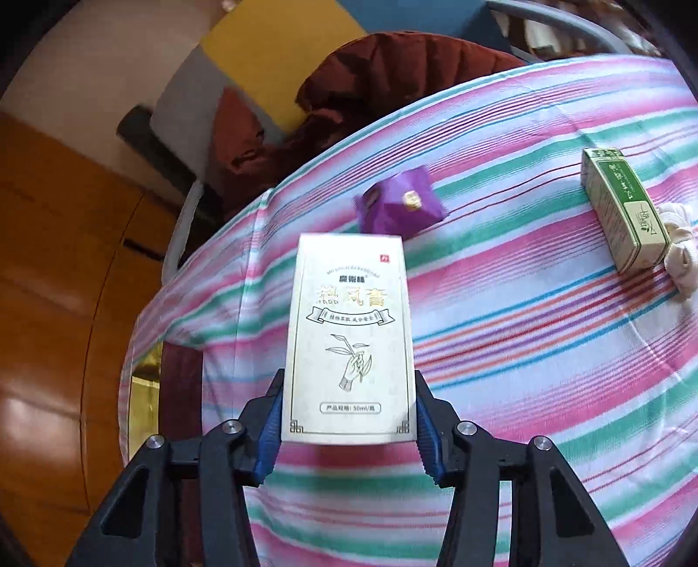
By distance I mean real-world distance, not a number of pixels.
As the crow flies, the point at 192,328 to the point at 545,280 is 15.4 inches.
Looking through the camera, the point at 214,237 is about 16.0 inches away.
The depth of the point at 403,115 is 9.1 inches.
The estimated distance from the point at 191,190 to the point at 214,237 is 24.7 inches.
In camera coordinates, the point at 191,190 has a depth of 32.1 inches.
